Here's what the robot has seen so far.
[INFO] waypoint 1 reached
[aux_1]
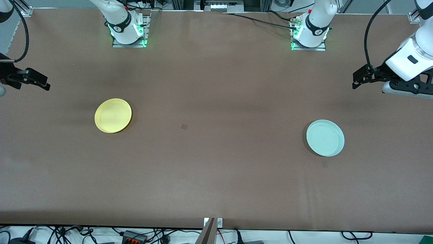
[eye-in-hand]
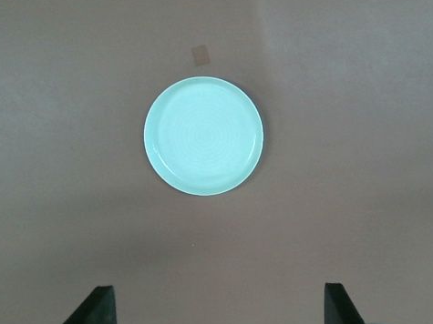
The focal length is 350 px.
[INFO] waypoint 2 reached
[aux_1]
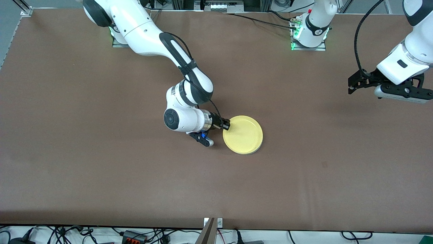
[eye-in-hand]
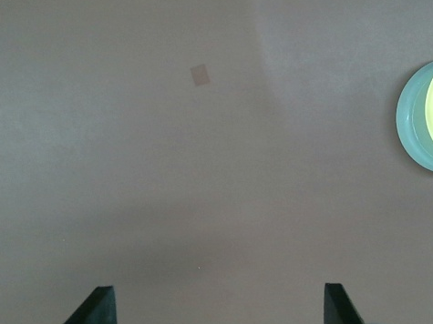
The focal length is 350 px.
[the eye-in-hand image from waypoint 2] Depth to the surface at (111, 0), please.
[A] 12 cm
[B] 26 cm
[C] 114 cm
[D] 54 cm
[D]
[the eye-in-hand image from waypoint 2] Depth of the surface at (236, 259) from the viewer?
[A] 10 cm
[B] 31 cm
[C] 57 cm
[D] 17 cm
[C]
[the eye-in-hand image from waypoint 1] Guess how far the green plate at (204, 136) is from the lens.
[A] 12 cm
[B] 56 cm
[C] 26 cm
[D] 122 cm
[B]
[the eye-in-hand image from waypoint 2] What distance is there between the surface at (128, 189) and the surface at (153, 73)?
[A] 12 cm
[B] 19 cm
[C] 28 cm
[B]
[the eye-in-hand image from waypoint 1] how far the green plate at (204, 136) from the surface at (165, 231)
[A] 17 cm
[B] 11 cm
[A]
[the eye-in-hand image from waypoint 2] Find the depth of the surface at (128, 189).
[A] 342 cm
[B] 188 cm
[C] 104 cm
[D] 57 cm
[D]
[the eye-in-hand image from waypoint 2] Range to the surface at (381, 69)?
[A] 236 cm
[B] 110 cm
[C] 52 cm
[C]
